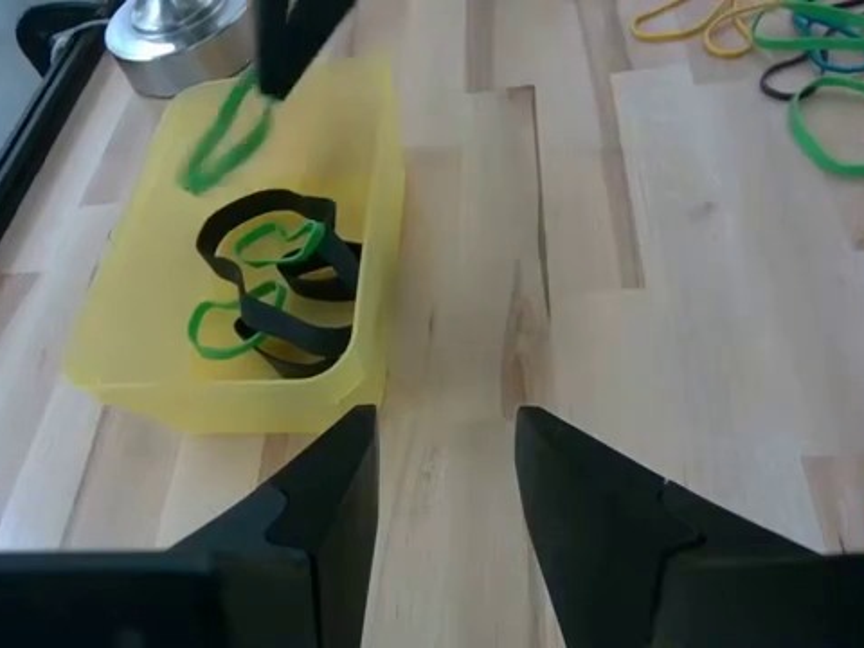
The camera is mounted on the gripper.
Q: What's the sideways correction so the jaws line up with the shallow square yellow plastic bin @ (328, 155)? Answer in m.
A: 0.051 metres left or so.
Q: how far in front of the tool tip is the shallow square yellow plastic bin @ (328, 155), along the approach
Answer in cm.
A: 26.2 centimetres forward.
